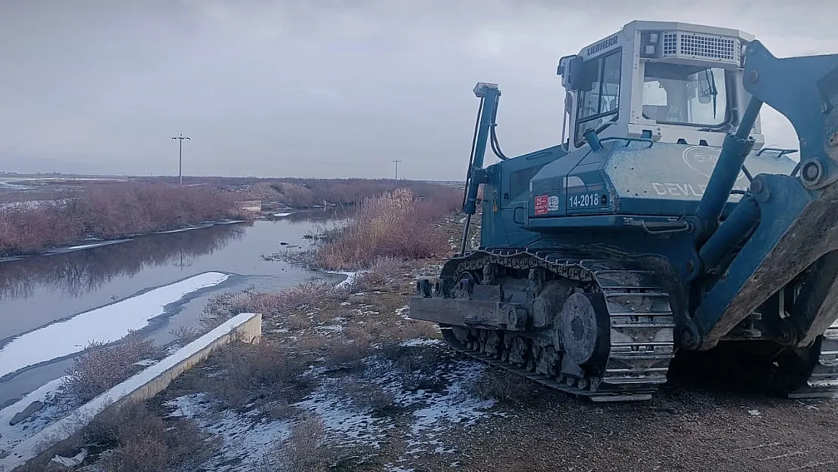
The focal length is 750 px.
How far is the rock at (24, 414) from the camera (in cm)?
774.2
